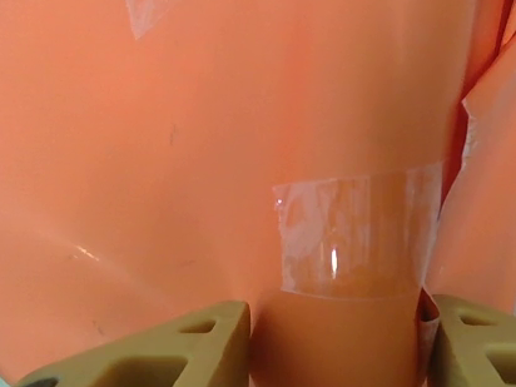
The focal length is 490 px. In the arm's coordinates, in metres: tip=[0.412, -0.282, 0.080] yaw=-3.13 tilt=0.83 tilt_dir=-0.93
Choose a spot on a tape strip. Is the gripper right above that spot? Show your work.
Tape strip: at (356, 234)
Going straight down, the gripper lands at: (334, 318)
Error right in the picture: about 0.017 m
Error up in the picture: about 0.016 m
Picture right, in the arm's axes = (cos(yaw), sin(yaw)) = (cos(-3.13), sin(-3.13)) = (-1.000, -0.012)
Picture up, in the arm's axes = (-sin(yaw), cos(yaw)) = (0.012, -1.000)
Move = error right * picture right + error up * picture up = 0.017 * (-1.000, -0.012) + 0.016 * (0.012, -1.000) = (-0.017, -0.016) m
New position = tip + move = (0.412, -0.282) + (-0.017, -0.016) = (0.395, -0.298) m
Length of the move = sqrt((-0.017)^2 + (-0.016)^2) = 0.023 m
Lined up (within 0.02 m)? 0.023 >= 0.02, so no
